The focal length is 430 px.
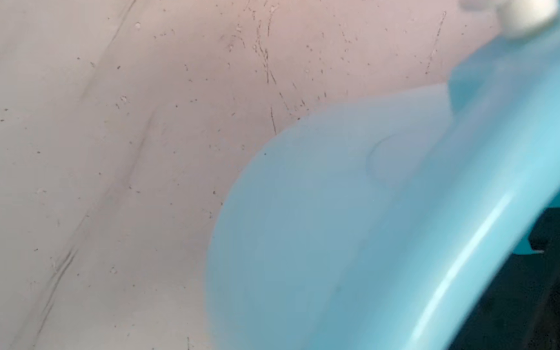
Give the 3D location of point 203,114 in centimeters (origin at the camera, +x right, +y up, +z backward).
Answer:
(-5.3, 3.7, -31.7)

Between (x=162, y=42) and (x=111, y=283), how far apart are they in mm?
165

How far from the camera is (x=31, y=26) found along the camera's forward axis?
32.9cm

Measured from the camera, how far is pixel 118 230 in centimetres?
28.8

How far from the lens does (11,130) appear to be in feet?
1.000

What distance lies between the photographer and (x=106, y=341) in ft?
0.874

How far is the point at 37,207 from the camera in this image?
0.951 feet

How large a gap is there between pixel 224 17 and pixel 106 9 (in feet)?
0.275

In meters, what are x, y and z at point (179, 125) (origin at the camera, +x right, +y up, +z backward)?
(-0.070, 0.030, -0.314)

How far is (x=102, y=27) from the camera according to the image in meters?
0.332

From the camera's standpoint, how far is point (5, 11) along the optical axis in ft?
1.087

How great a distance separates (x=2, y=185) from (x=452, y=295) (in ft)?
1.025

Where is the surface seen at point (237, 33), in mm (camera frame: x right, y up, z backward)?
(-30, 94, -338)

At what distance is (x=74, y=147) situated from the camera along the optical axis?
11.97 inches

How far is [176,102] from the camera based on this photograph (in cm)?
31.8
